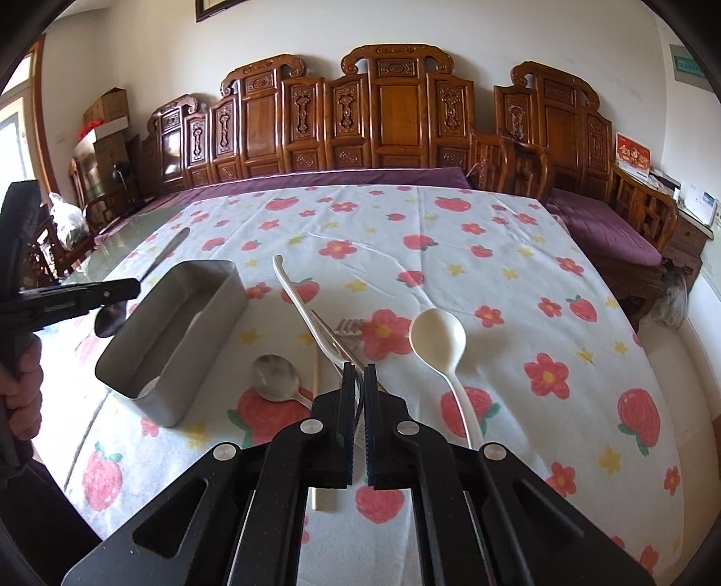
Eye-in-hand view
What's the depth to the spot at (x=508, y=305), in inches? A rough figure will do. approximately 12 in
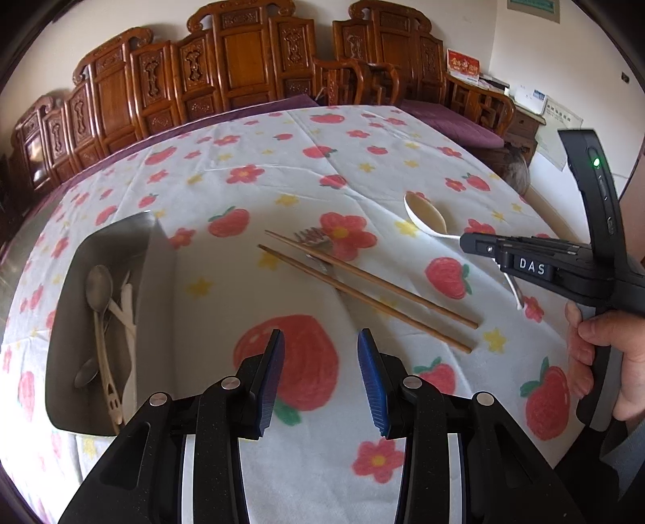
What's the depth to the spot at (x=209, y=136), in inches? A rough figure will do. approximately 18 in
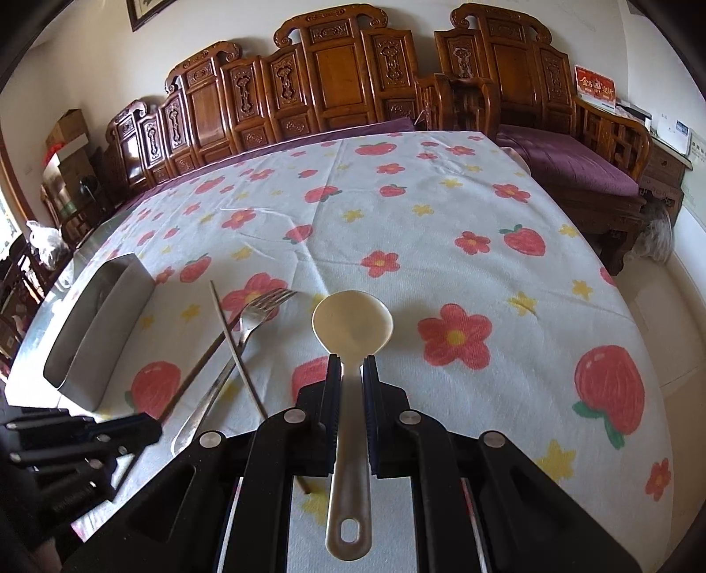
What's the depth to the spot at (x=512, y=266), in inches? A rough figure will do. approximately 9 in
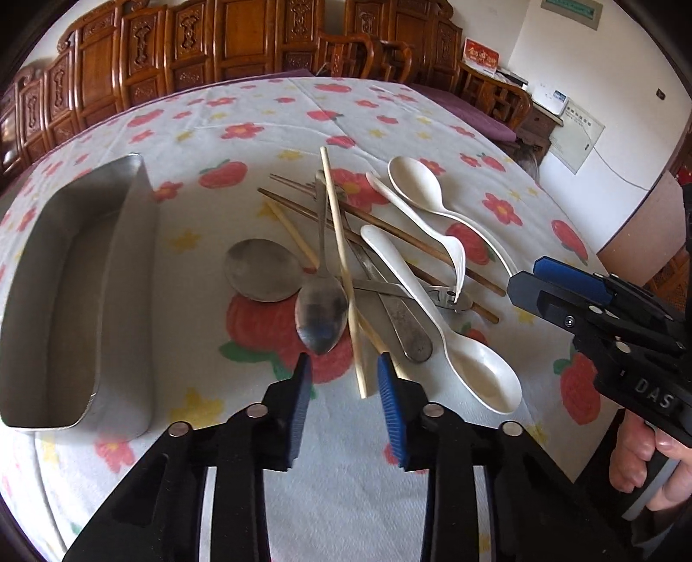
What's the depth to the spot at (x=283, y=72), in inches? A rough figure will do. approximately 33 in
